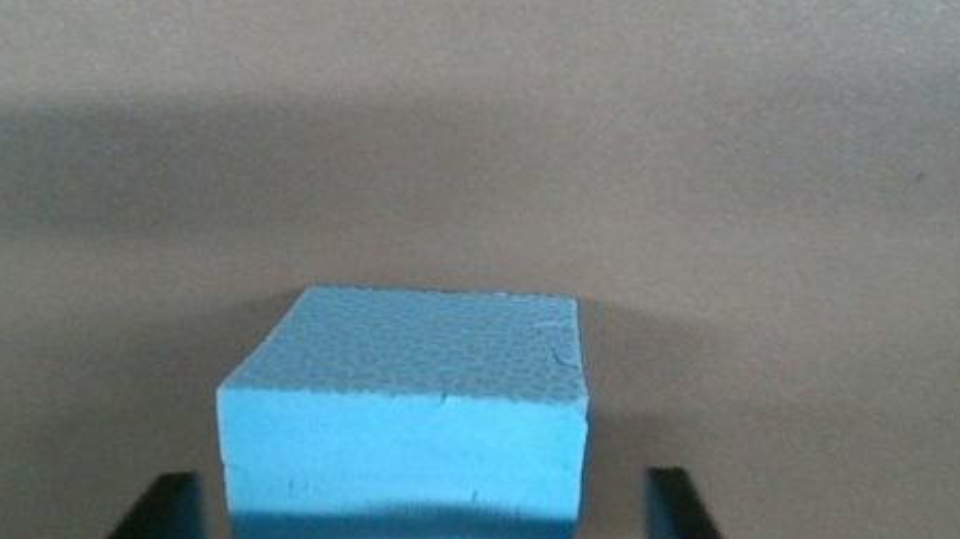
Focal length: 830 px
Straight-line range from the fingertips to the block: 4.9 cm.
